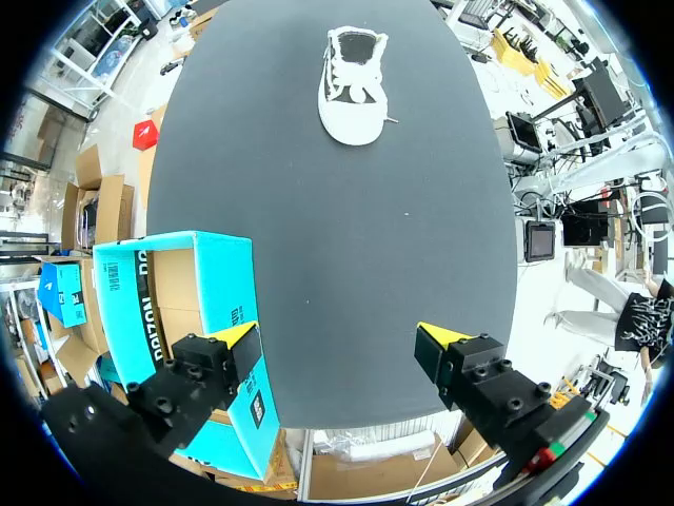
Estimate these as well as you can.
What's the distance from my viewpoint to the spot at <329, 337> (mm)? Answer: The depth is 318 millimetres.
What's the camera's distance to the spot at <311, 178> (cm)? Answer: That's 31.4 centimetres.
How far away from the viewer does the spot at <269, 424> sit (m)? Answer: Looks like 0.259 metres.
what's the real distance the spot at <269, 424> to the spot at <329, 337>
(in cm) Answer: Around 18.3 centimetres.
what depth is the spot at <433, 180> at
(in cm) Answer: I'd estimate 31.9 centimetres.
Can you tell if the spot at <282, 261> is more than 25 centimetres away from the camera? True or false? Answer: True
